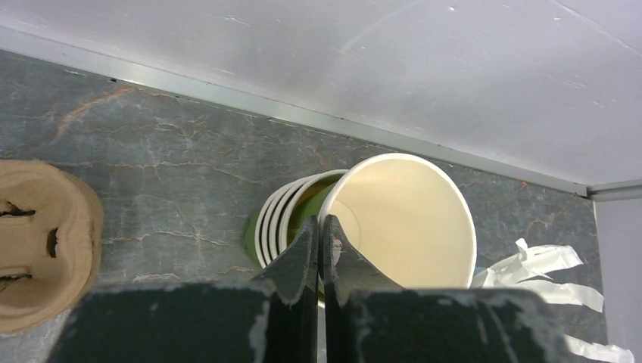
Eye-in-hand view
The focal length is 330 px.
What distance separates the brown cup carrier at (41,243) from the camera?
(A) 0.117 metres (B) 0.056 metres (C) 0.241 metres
(C) 0.241 metres
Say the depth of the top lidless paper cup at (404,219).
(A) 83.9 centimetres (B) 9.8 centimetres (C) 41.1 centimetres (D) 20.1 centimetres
(D) 20.1 centimetres
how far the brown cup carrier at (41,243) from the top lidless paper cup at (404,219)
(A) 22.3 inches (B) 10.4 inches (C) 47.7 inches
(B) 10.4 inches
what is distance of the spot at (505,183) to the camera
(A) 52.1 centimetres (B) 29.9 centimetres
(A) 52.1 centimetres
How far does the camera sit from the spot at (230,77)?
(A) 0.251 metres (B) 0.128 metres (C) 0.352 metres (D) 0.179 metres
(C) 0.352 metres
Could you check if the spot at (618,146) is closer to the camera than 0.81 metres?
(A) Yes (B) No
(A) Yes
